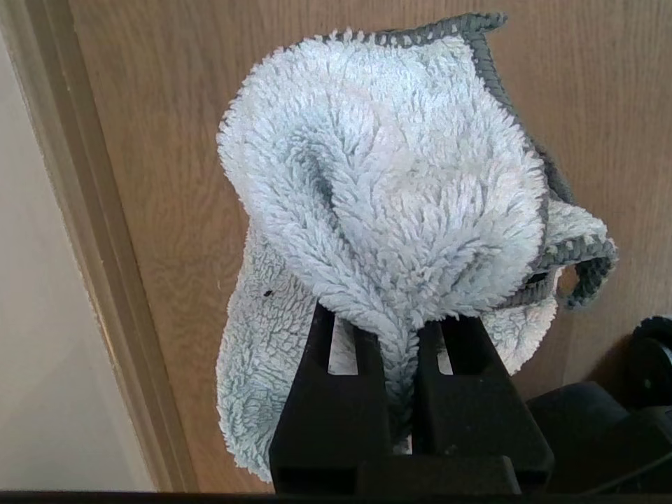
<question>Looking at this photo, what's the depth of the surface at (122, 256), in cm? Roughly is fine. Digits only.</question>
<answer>48</answer>
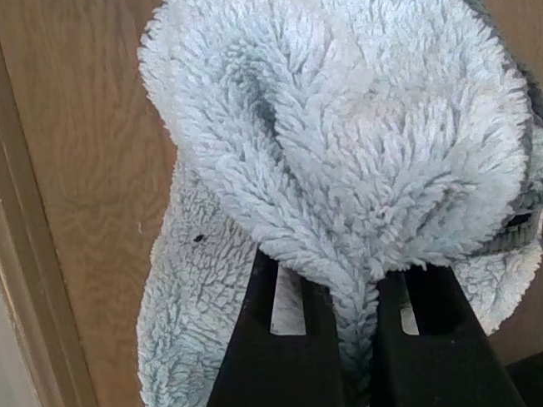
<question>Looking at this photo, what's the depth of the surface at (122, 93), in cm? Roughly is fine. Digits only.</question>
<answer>47</answer>
